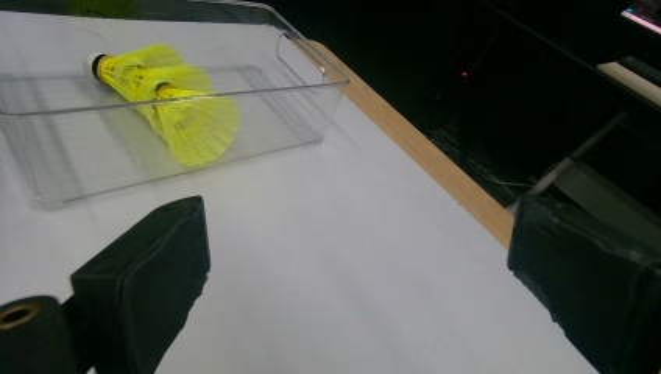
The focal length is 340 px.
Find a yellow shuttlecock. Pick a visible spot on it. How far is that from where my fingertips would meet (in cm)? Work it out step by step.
Where the fingertips would meet: at (356, 206), depth ≈ 11.2 cm
Yellow shuttlecock: at (190, 117), depth ≈ 24.0 cm
Forward = object depth − fingertip depth = 24.0 − 11.2 = 12.8 cm
Right of the fingertips ≈ -10.7 cm
Down from the fingertips ≈ -5.6 cm
Total distance = √(forward² + right² + down²) = √(12.8² + (-10.7)² + (-5.6)²) = 17.6 cm
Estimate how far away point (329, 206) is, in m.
0.31
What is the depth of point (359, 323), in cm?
24.3
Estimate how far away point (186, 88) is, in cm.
27.6
